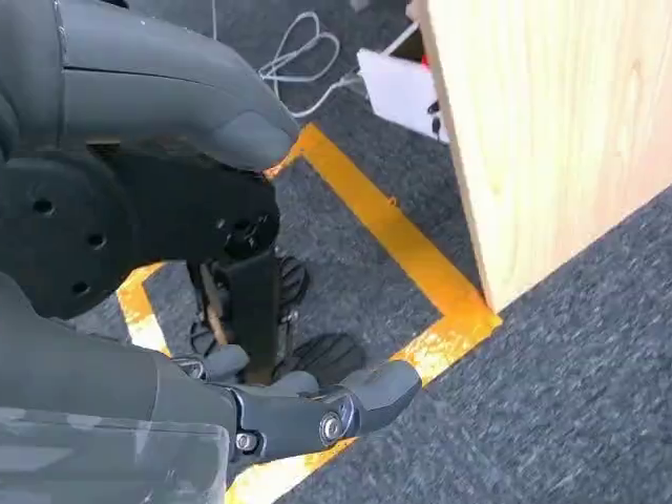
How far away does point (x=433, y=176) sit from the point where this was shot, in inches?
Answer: Roughly 30.9 in.
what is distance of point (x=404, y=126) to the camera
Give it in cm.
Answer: Roughly 86.3 cm.
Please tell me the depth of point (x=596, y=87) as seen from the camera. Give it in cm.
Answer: Roughly 40.5 cm.
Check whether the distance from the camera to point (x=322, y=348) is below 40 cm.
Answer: No.
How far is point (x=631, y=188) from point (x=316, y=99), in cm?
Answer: Roughly 61.9 cm.
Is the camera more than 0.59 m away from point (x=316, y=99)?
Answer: Yes.
